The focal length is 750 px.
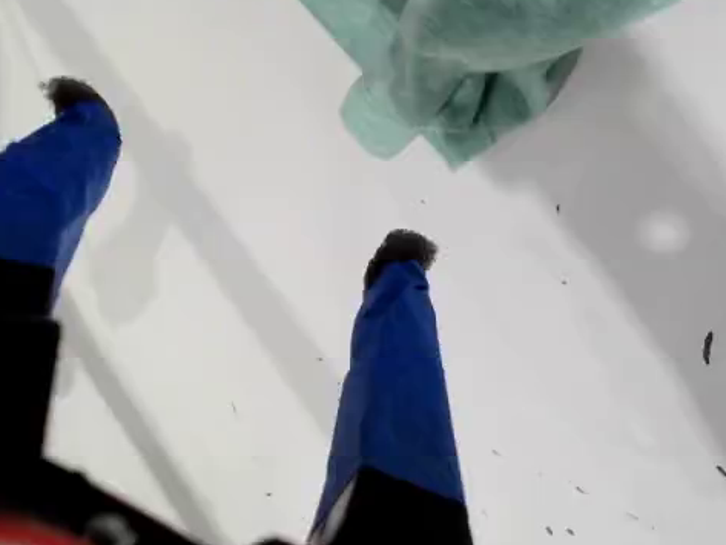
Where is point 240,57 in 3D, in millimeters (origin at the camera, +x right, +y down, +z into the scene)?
(-51, -89, 318)

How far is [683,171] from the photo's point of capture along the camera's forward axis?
23.3 cm

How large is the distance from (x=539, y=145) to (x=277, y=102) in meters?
0.115

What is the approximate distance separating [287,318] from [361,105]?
0.363 ft

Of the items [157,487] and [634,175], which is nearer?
[634,175]

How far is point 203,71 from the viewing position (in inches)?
13.04

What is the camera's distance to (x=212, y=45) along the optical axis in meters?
0.323

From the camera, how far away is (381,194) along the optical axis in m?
0.299

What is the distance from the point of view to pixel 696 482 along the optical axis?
26.0 cm

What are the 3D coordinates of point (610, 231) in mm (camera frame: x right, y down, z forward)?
(82, -14, 252)

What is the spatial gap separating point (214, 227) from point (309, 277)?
57 millimetres

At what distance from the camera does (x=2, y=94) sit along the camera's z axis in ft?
1.386

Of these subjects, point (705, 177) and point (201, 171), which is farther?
point (201, 171)

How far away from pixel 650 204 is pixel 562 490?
0.119 meters

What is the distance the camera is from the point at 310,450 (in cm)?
37.1

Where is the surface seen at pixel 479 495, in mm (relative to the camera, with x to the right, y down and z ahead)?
(50, 95, 316)

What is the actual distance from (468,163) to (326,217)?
0.236 ft

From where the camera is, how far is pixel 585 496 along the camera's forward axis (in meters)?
0.287

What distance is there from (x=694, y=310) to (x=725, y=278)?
0.047 feet

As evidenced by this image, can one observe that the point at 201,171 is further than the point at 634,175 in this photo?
Yes

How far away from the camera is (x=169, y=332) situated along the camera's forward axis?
40.4 cm
